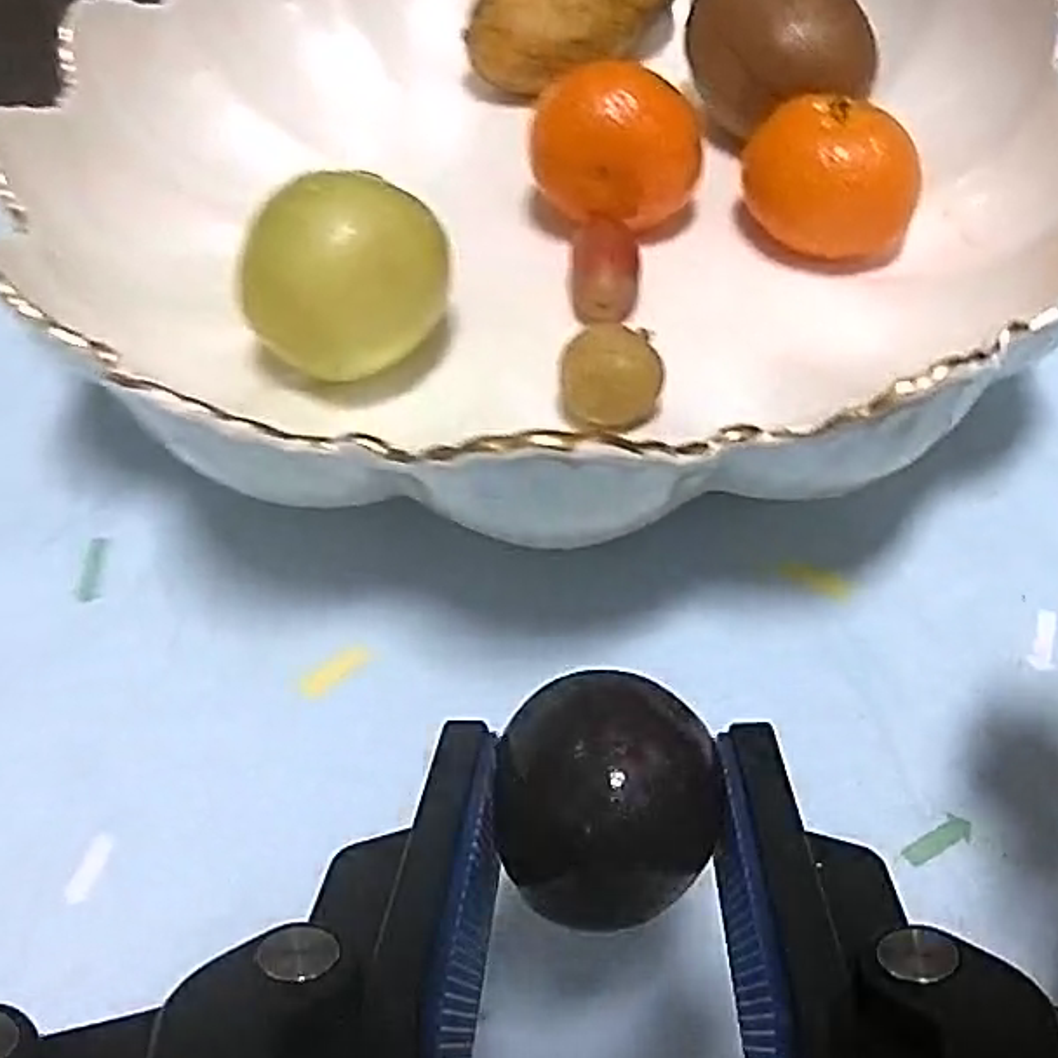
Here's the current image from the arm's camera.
(1) In a depth map from this camera where larger values mean farther, would the green-yellow round fruit @ (341, 254) have a smaller value than the dark purple round fruit @ (602, 789)? Format: JSON
Solution: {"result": "no"}
(2) Moving the green-yellow round fruit @ (341, 254) only sideways to close the gap with the dark purple round fruit @ (602, 789), does it go left or right? Format: JSON
Solution: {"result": "right"}
(3) If you push the light blue cloth @ (32, 717) toward the centre of the photo, on which side of it are you, left or right? Format: JSON
Solution: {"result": "left"}
(4) Which way, leftward or rightward in the camera's view, must the green-yellow round fruit @ (341, 254) be slid to knock into the dark purple round fruit @ (602, 789)? Format: JSON
Solution: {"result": "rightward"}
(5) Towing the dark purple round fruit @ (602, 789) and the green-yellow round fruit @ (341, 254) away from the lens together, is the green-yellow round fruit @ (341, 254) the trailing one? Format: JSON
Solution: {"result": "no"}
(6) Would the white bowl @ (293, 51) be right of centre in a horizontally flipped copy of this image? Format: JSON
Solution: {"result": "yes"}
